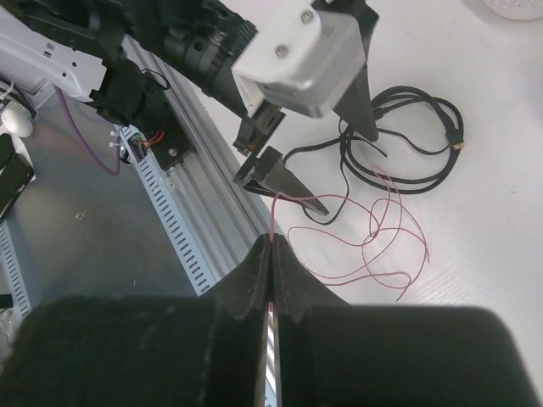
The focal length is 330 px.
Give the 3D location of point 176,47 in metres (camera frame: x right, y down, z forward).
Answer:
(-0.067, -0.111, 0.227)

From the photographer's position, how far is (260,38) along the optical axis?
0.161m

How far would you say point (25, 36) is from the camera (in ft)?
1.199

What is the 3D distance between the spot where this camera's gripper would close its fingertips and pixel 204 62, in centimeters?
14.6

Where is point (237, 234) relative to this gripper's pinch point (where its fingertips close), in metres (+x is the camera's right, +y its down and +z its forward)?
(-0.052, 0.023, 0.353)

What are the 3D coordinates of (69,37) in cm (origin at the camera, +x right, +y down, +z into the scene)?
(-14.7, -12.3, 23.6)

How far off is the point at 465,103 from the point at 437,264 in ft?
0.688

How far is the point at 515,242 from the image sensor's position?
1.231 ft

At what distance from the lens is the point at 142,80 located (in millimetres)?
492

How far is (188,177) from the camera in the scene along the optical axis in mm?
551

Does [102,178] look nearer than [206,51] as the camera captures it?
No

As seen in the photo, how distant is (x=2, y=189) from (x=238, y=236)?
1.857ft

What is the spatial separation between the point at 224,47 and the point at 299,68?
94mm

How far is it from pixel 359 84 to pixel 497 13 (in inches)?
12.20

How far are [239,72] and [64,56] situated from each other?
338 mm

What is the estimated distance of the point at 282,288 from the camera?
3.45 inches

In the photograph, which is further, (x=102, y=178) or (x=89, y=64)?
(x=102, y=178)

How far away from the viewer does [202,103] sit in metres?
0.569

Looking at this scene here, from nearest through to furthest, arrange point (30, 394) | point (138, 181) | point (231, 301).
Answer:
point (30, 394)
point (231, 301)
point (138, 181)

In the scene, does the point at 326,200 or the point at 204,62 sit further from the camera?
the point at 326,200

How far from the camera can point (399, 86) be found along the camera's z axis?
445 mm

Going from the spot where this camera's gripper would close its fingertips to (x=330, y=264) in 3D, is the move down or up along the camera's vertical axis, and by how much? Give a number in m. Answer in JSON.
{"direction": "down", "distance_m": 0.058}

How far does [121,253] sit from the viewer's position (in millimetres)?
576

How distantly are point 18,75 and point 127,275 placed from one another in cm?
51.3

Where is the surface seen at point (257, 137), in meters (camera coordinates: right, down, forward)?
(-0.011, -0.052, 0.246)

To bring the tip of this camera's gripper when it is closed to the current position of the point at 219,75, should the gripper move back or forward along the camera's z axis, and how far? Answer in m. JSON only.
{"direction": "forward", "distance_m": 0.078}

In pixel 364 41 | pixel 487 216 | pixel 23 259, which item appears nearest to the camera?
pixel 364 41
